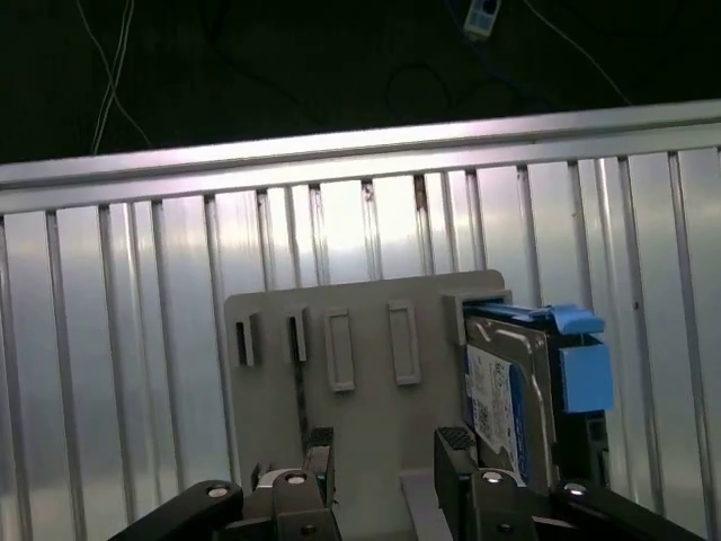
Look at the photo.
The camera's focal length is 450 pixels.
- What's the spatial distance between the surface at 471,480 and the disk near 507,395?
(1) 40.5 centimeters
(2) 12.2 centimeters
(3) 22.2 centimeters
- 2
- I'd like to know the distance between the surface at 65,251 and the surface at 379,202.
(1) 23.6 centimeters
(2) 11.6 centimeters
(3) 8.2 centimeters
(4) 16.5 centimeters
- 1
- the camera and the surface at 65,251 more than 14 centimeters apart?
(1) Yes
(2) No
- 1
- depth of the disk near 507,395
(1) 39.3 centimeters
(2) 22.8 centimeters
- 2
- Measure how far the surface at 659,269 and the surface at 202,107 are from each other.
(1) 109.5 centimeters
(2) 72.3 centimeters
(3) 165.8 centimeters
- 1
- Give me the range from the camera to the surface at 611,24.
(1) 178.4 centimeters
(2) 116.1 centimeters
- 2
- Between the surface at 471,480 and the surface at 202,107, which is further from where the shot was taken?
(1) the surface at 202,107
(2) the surface at 471,480
- 1
